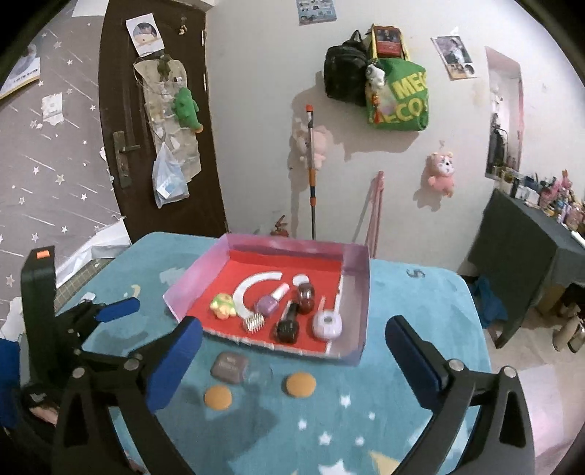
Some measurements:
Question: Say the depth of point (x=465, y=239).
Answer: about 118.0 centimetres

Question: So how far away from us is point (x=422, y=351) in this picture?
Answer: about 7.2 centimetres

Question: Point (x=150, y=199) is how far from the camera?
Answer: about 92.1 centimetres

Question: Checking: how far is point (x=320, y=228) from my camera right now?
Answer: about 146.9 centimetres

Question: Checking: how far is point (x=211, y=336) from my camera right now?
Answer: about 33.9 centimetres

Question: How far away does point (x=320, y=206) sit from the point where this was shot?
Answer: about 138.5 centimetres

